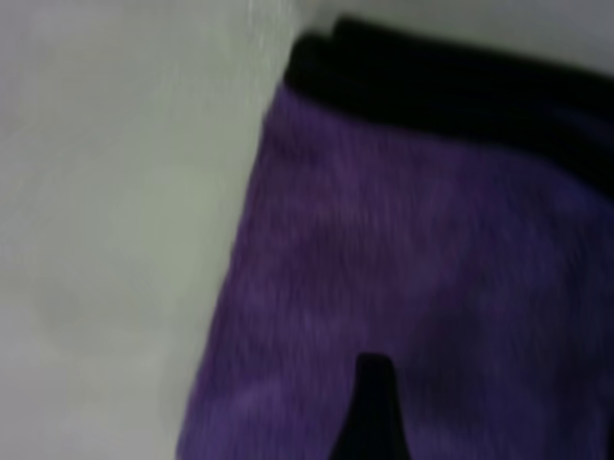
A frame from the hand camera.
Distance, the spot at pixel 291,36 to the rag at 421,259? No need to be exact. Say it as you would aloud.
Six centimetres.
Depth reading at the rag at 421,259? No need to be exact. Say it as you would aloud.
Fourteen centimetres.
Is the gap between the camera and the spot at pixel 291,36 smaller than 7 centimetres? Yes or no?
No.
How far does the spot at pixel 544,342 lie from the point of view of this shot? No need to be exact. Say it as you would aloud.
Fourteen centimetres.
